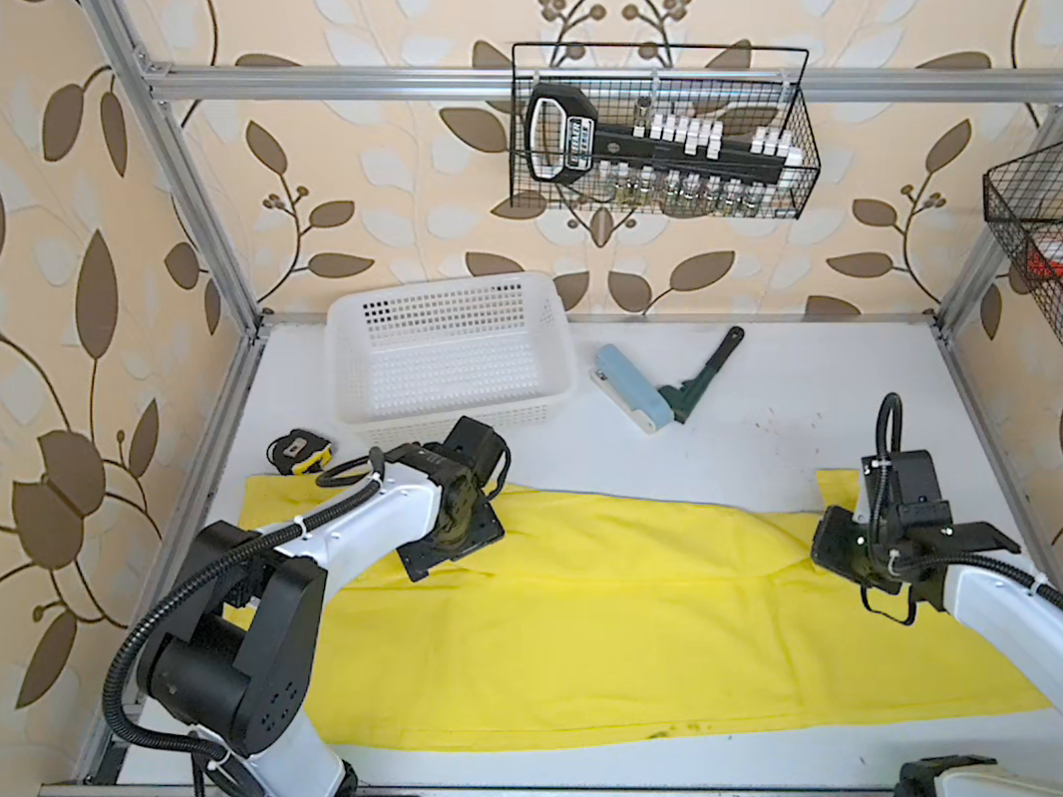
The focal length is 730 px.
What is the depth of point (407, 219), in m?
1.111
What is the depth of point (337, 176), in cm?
105.9
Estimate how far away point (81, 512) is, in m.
0.851
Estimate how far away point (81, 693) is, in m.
0.854
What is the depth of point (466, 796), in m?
0.787
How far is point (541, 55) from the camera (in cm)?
92.3
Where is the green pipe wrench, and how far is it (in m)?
(684, 397), 1.109 m
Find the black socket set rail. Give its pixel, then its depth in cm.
(565, 138), 86.6 cm
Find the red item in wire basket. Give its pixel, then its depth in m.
(1058, 258), 0.824 m
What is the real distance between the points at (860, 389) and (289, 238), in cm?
91.9
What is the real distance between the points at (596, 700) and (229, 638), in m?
0.480
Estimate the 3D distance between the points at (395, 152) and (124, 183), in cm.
34.5
